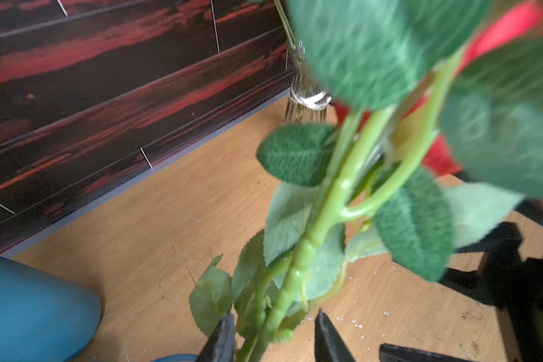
if the hand moves 20cm straight ahead, does it still fall short of the blue vase at pixel <16, 318>
Yes or no? No.
Horizontally speaking, is the blue vase at pixel <16, 318> right of the tool tip? Yes or no? No.
